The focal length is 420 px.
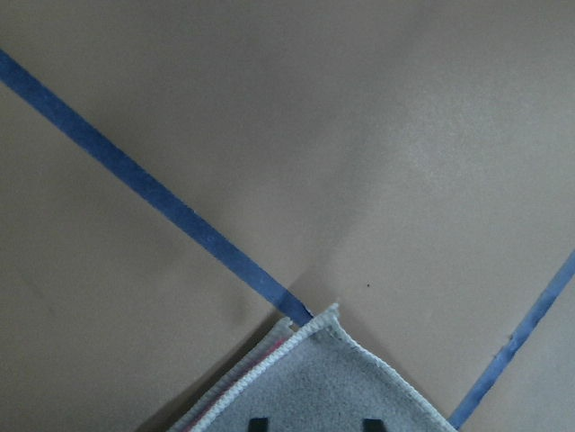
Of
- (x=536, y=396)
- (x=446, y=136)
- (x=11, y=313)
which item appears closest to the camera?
(x=11, y=313)

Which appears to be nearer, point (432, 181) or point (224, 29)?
point (224, 29)

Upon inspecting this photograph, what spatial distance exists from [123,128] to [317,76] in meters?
0.09

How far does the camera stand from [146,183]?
0.600ft

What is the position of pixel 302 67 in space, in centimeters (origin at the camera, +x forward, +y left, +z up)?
(19.3, -0.7, 6.9)

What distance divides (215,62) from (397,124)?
91 millimetres

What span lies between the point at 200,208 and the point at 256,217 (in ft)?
0.08

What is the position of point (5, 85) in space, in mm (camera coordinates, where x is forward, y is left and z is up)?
(169, 115, 54)

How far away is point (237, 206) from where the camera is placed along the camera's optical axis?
19.2 centimetres

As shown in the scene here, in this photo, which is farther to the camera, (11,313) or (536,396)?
(536,396)

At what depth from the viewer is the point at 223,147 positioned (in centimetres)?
18.9

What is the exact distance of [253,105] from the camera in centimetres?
19.0

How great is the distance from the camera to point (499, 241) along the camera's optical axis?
0.22m

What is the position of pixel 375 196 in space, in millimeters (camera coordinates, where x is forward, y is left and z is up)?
(205, -43, 11)

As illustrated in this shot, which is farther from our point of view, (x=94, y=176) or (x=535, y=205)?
(x=535, y=205)

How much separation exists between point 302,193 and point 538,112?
13.6 cm

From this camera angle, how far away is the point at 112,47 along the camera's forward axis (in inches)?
6.92

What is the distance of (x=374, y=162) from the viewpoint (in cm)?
20.4

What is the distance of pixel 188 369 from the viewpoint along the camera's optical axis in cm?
19.3

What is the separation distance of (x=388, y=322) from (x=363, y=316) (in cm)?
1.4

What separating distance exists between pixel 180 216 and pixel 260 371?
0.266 feet

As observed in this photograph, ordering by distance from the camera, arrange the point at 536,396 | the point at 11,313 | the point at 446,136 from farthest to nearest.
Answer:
the point at 536,396
the point at 446,136
the point at 11,313

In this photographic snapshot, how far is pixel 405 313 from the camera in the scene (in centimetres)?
21.4
